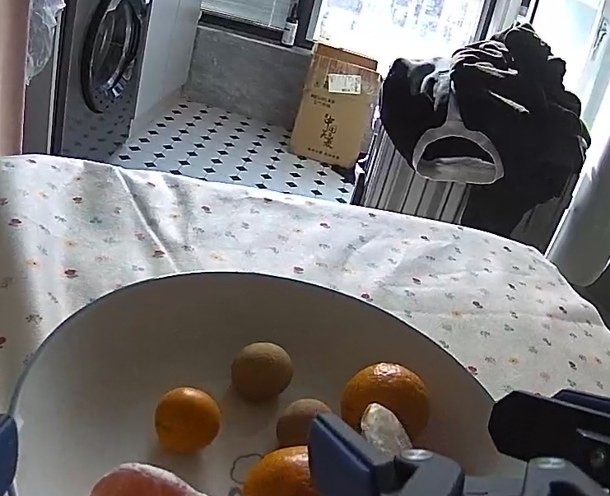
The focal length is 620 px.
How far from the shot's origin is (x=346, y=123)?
2.423 m

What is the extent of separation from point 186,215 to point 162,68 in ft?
6.870

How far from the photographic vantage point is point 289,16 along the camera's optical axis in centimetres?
264.6

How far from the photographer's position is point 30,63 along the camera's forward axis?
1.309 meters

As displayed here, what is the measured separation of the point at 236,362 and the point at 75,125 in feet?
5.230

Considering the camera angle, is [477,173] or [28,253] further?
[477,173]

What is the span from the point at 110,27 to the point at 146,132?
0.691m

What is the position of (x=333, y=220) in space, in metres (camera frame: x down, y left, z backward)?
(-0.020, -0.022, -0.458)

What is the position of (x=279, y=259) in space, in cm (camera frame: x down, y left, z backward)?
(0.7, 1.6, -39.0)

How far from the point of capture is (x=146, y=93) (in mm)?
2213

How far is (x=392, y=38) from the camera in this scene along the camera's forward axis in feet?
8.808

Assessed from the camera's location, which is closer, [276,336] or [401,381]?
[401,381]

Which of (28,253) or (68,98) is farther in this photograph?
(68,98)

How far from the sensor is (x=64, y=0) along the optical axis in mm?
1387

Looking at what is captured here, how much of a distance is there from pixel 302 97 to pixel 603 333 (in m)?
2.110

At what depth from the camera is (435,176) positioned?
1202 mm

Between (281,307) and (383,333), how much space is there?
51 mm

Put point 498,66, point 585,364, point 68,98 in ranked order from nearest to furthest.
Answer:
point 585,364 < point 498,66 < point 68,98

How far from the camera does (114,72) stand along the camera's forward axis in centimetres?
180.3

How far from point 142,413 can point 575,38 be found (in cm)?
187.2

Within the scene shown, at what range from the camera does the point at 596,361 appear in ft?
1.311

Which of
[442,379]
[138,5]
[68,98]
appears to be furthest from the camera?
[138,5]

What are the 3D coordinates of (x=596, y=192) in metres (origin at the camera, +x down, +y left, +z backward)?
(-0.124, -0.644, -1.228)
